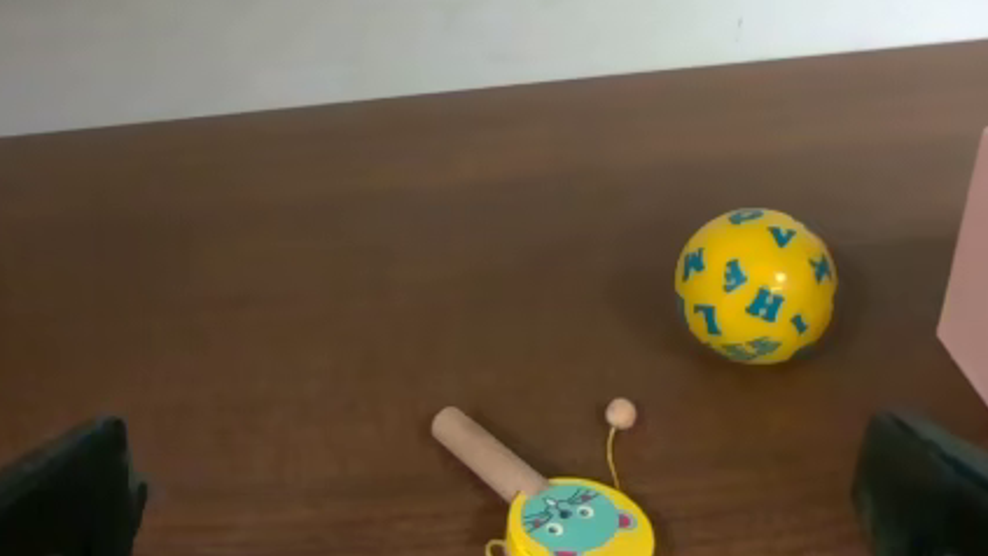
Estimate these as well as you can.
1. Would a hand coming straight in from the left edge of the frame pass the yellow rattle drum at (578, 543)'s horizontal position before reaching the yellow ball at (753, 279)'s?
yes
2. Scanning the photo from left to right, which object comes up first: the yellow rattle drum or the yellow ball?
the yellow rattle drum
